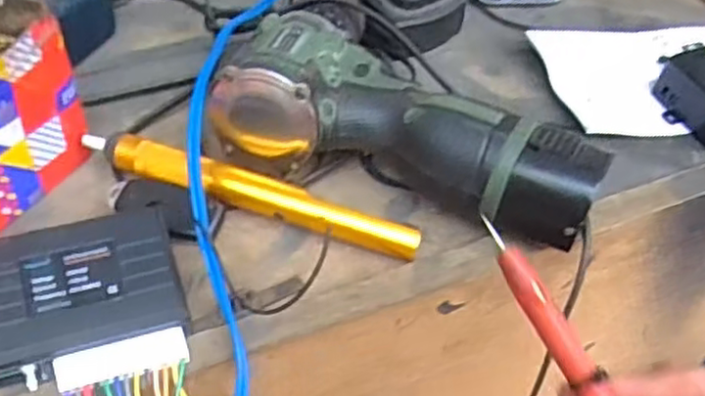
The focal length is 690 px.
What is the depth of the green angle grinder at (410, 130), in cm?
36.2
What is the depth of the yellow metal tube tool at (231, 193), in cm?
35.5
